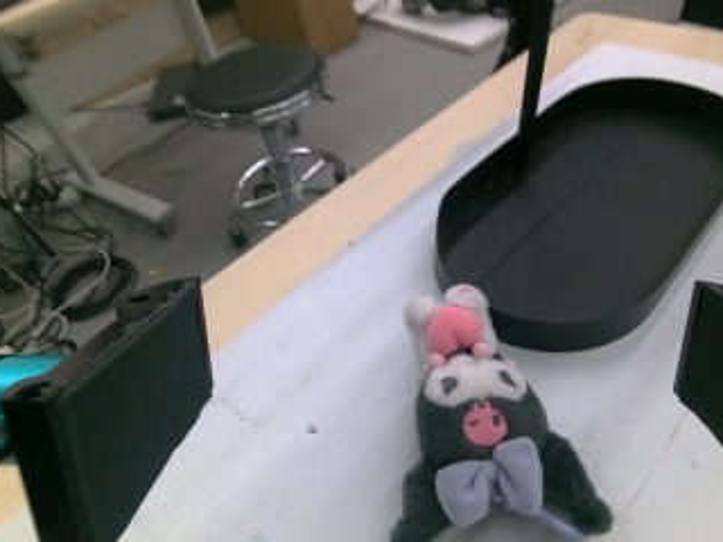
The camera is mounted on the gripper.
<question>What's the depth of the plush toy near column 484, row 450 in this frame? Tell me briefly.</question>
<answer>Depth: 0.7 feet.</answer>
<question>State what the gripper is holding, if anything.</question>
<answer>Nothing; its jaws are open</answer>
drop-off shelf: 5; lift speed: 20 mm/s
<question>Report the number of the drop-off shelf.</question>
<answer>The drop-off shelf is number 5.</answer>
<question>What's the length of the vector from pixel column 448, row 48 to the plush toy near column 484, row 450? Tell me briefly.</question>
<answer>That's roughly 6.9 feet.</answer>
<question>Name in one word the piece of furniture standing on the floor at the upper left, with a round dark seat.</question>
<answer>Stool</answer>
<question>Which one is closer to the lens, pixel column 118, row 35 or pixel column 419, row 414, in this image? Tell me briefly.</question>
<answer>Pixel column 419, row 414, by the look of it.</answer>
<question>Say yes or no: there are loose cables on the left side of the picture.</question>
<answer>Yes, there are cables</answer>
